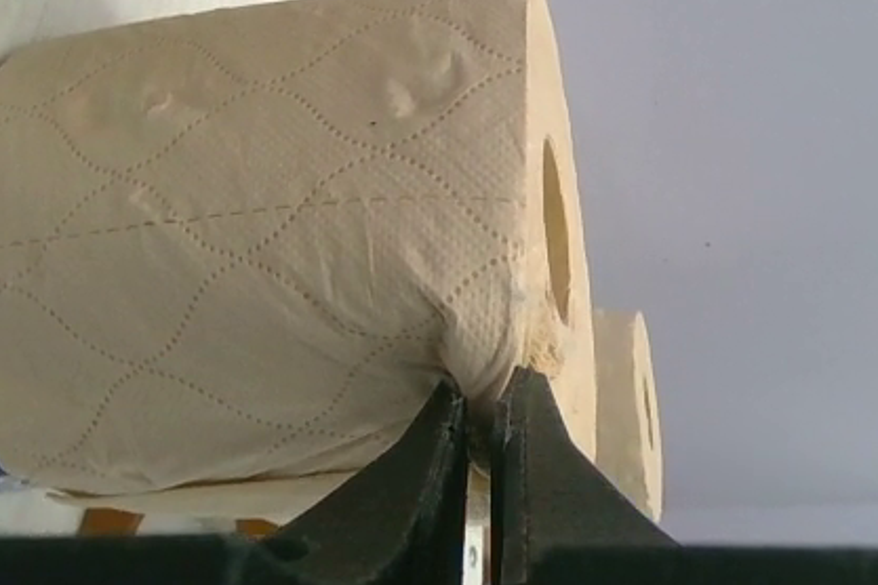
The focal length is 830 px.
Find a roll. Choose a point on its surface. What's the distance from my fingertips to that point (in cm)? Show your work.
Where the fingertips would meet: at (485, 387), depth ~ 14.9 cm
Roll: at (249, 222), depth ~ 12.9 cm
Ahead = object depth - fingertip depth = 12.9 - 14.9 = -2.0 cm
Right of the fingertips ~ -3.6 cm
Down from the fingertips ~ -2.8 cm
Straight-line distance = sqrt(ahead**2 + right**2 + down**2) = sqrt((-2.0)**2 + (-3.6)**2 + (-2.8)**2) = 5.0 cm
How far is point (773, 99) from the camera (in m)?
0.408
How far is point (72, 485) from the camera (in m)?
0.142
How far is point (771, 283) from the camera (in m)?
0.561
